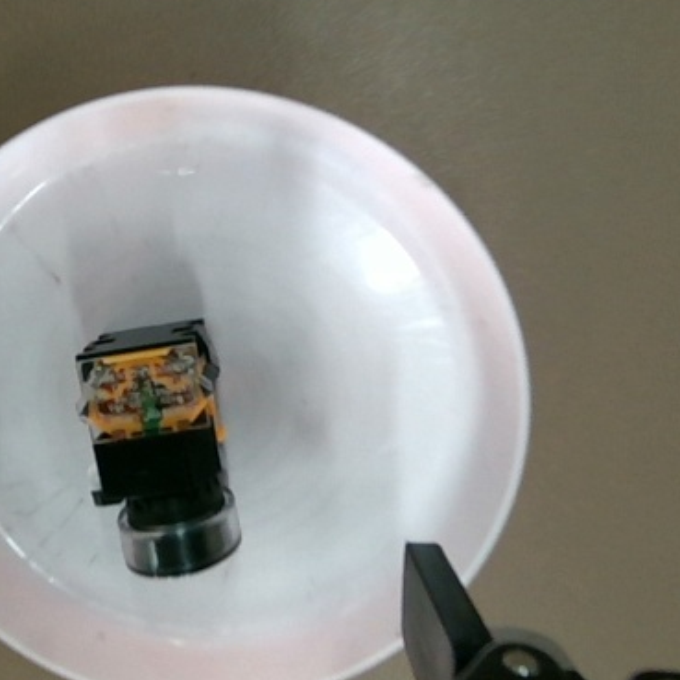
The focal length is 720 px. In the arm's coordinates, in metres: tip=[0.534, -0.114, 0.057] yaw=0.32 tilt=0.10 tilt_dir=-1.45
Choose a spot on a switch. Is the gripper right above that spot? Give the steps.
Switch: pixel (153, 428)
Spot straight below the gripper: (209, 491)
Offset right in the image: about -0.015 m
Offset up in the image: about 0.019 m
Image right, in the arm's axes = (cos(yaw), sin(yaw)) = (cos(0.32), sin(0.32)) = (0.949, 0.315)
Image up, in the arm's axes = (-sin(yaw), cos(yaw)) = (-0.315, 0.949)
Move = offset right * image right + offset up * image up = -0.015 * (0.949, 0.315) + 0.019 * (-0.315, 0.949) = (-0.020, 0.013) m
Goal = tip + move = (0.534, -0.114) + (-0.020, 0.013) = (0.514, -0.101) m
Distance to move = sqrt((-0.020)^2 + 0.013^2) = 0.024 m
Lined up (within 0.02 m)? 0.024 >= 0.02, so no
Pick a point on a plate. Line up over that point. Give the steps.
Plate: pixel (391, 316)
Spot straight below the gripper: (209, 491)
Offset right in the image: about 0.053 m
Offset up in the image: about 0.043 m
Image right, in the arm's axes = (cos(yaw), sin(yaw)) = (cos(0.32), sin(0.32)) = (0.949, 0.315)
Image up, in the arm's axes = (-sin(yaw), cos(yaw)) = (-0.315, 0.949)
Move = offset right * image right + offset up * image up = 0.053 * (0.949, 0.315) + 0.043 * (-0.315, 0.949) = (0.037, 0.058) m
Goal = tip + move = (0.534, -0.114) + (0.037, 0.058) = (0.571, -0.056) m
Distance to move = sqrt(0.037^2 + 0.058^2) = 0.069 m
Lined up before moving (within 0.02 m)? 0.069 >= 0.02, so no
